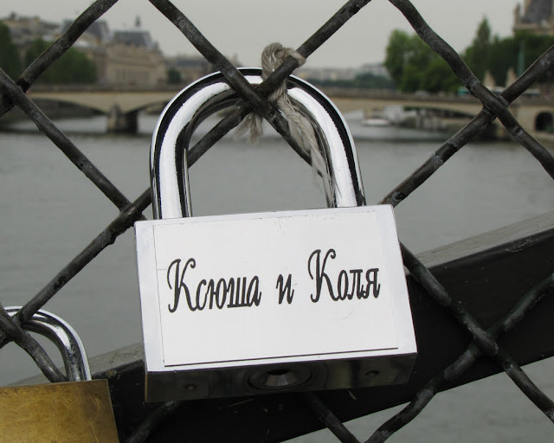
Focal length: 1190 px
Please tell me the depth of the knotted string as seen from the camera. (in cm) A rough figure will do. ~31 centimeters
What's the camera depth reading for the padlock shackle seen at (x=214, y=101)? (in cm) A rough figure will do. ~31 centimeters
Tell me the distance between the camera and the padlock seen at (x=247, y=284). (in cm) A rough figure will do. ~28 centimeters
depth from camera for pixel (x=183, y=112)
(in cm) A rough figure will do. ~30 centimeters
